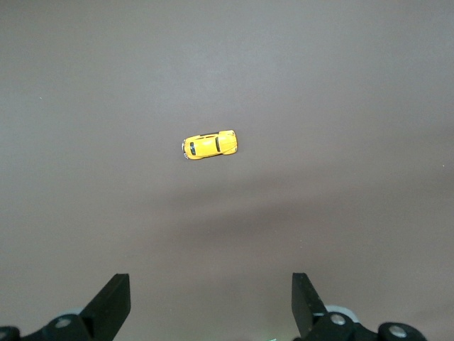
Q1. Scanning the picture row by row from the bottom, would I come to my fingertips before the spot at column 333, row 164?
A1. Yes.

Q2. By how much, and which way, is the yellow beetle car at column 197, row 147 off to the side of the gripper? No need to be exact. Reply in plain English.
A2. Around 0.05 m left.

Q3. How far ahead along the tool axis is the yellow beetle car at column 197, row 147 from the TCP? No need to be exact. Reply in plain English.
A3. About 0.38 m, forward only.

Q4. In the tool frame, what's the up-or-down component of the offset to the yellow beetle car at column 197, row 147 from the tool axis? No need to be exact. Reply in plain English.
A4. You need 0.08 m up.

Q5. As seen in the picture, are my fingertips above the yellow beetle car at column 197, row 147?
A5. No.

